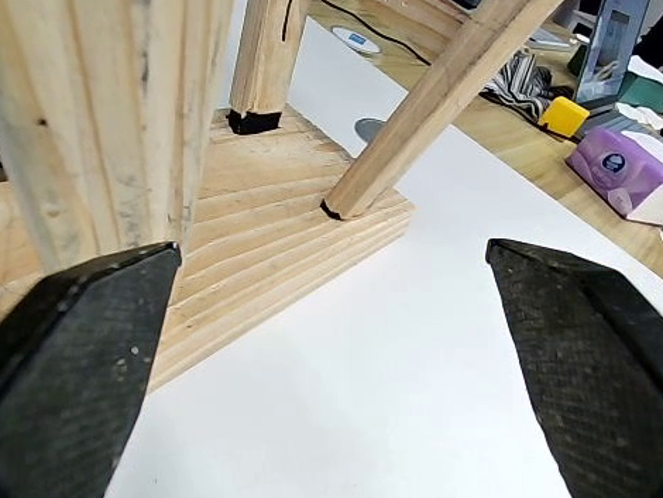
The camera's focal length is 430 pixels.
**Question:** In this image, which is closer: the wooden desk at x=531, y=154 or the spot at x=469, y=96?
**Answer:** The spot at x=469, y=96

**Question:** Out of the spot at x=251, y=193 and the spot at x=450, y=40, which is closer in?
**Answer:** The spot at x=450, y=40

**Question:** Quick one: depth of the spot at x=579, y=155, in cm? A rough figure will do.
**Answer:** Approx. 57 cm

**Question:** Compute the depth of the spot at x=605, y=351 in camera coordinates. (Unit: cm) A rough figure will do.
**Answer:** Approx. 6 cm

